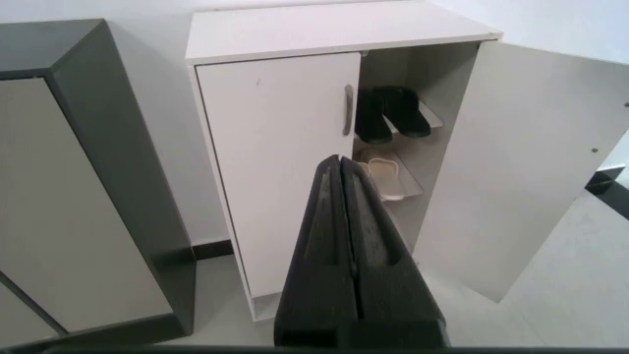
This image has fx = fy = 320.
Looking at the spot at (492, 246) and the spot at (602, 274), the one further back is the spot at (602, 274).
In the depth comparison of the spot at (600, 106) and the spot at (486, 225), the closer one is the spot at (600, 106).
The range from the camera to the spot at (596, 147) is 47.5 centimetres.
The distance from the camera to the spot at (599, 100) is 44.5 centimetres.
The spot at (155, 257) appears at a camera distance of 65.8 centimetres.
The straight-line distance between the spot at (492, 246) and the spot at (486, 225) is 5.5 centimetres.
